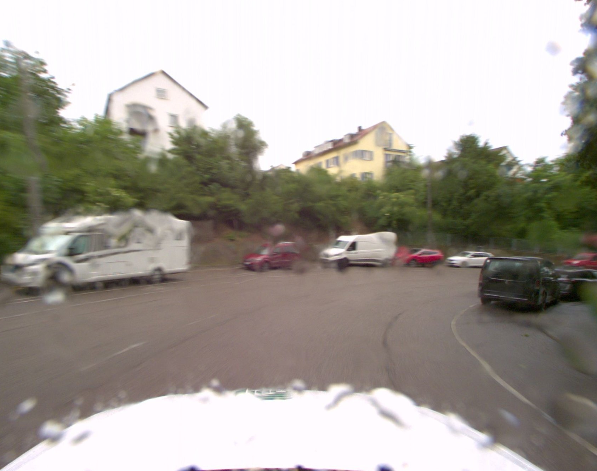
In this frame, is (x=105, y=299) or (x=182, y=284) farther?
(x=182, y=284)

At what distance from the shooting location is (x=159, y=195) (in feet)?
70.0

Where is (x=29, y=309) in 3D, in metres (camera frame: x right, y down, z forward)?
(-6.89, 1.86, 7.93)

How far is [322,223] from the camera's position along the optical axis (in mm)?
33346

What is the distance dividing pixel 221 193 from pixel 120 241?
1373 cm

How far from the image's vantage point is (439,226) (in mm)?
39677

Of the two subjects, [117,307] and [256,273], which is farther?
[256,273]

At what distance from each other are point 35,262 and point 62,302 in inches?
85.3

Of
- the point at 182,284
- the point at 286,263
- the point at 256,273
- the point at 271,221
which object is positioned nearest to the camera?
the point at 182,284

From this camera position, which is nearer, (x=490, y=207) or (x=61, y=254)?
(x=61, y=254)

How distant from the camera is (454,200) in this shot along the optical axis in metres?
36.4

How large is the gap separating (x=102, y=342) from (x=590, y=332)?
1062cm

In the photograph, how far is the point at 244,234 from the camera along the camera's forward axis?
2672 centimetres

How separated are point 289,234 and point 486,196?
1996cm

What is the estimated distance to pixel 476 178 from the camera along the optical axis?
3720cm

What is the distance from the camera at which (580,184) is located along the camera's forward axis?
1851 cm

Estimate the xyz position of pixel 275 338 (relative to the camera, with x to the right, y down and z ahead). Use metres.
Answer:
(-0.45, 1.90, 6.28)

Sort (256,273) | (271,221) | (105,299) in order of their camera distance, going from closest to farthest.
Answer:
(105,299) → (256,273) → (271,221)

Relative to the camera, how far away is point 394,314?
10.1 m

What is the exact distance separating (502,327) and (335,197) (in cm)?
2629

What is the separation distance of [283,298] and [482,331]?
226 inches

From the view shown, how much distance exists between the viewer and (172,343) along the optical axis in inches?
218

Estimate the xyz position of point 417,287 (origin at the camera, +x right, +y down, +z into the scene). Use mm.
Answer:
(5795, 2605, 17790)
